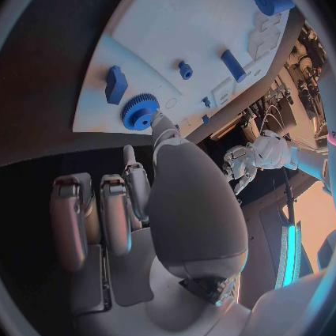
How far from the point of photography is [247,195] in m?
2.75

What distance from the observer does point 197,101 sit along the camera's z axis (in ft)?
0.72

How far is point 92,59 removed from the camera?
0.06m

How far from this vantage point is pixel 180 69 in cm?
10.7

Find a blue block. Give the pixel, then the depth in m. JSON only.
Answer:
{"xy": [115, 82], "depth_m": 0.070}

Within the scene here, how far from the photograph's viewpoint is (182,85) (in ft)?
0.46

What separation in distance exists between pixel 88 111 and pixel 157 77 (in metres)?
0.09

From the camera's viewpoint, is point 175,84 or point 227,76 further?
point 227,76

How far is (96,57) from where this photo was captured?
5.9cm

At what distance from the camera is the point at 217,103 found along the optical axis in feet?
0.88

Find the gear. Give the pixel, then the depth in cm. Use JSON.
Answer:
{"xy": [140, 111], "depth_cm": 13.7}

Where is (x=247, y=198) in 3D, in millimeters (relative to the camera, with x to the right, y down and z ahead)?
(2441, 747, 2764)

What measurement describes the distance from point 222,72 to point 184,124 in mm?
169

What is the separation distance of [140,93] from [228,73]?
0.18m

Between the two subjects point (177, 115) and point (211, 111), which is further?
point (211, 111)

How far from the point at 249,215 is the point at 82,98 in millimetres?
3309

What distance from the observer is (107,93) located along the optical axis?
78mm

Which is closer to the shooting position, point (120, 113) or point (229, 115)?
point (120, 113)

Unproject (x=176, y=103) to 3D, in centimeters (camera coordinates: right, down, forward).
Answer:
(1.6, -9.8, 18.8)
